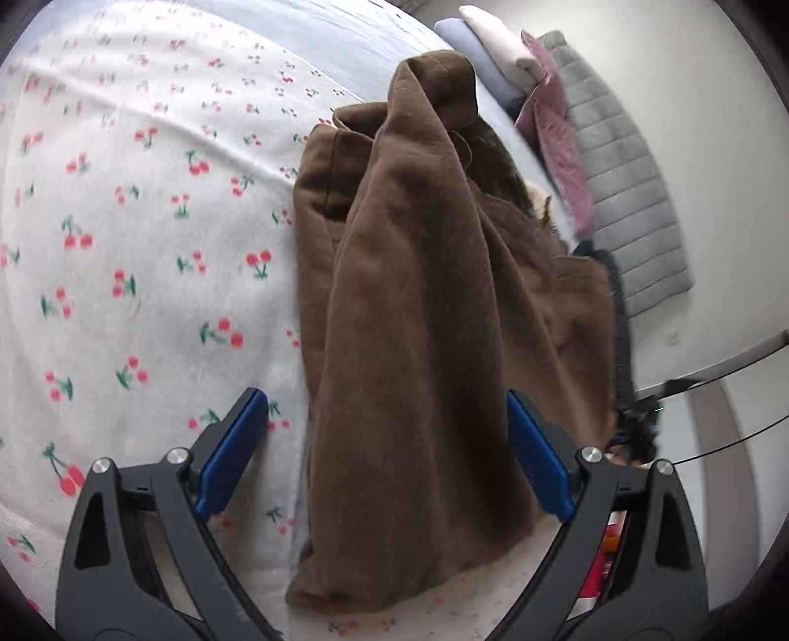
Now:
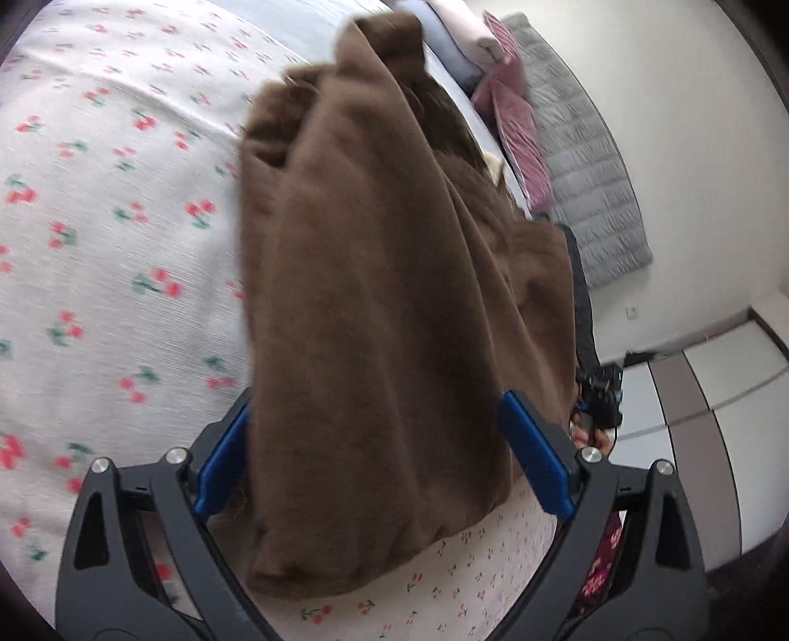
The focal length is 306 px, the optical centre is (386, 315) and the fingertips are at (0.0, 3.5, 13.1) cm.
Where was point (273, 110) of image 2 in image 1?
[324, 157]
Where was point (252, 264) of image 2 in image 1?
[309, 318]
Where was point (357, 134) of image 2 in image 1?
[408, 201]
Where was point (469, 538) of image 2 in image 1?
[493, 568]
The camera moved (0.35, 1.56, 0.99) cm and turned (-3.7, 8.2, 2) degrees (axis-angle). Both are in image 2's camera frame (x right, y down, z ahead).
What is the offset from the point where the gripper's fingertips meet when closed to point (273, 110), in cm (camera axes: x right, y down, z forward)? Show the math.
Match in image 1: (324, 157)
Lens distortion: too large to triangulate
Depth ≈ 14.0 cm
Right of the camera ≈ -6.5 cm
Down from the camera ≈ -12.0 cm
From the fingertips = (right, down, depth) − fingertips = (-6.5, -12.0, 14.0) − (0.0, 3.5, 13.1) = (-6.5, -15.5, 0.9) cm
Would the fingertips close on that exact spot? no
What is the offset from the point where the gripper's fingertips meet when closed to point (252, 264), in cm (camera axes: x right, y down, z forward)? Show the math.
Match in image 1: (309, 318)
Lens distortion: too large to triangulate
Depth ≈ 12.1 cm
Right of the camera ≈ -5.7 cm
Down from the camera ≈ -2.2 cm
From the fingertips = (right, down, depth) − fingertips = (-5.7, -2.2, 12.1) − (0.0, 3.5, 13.1) = (-5.7, -5.7, -1.0) cm
Would the fingertips close on that exact spot? no
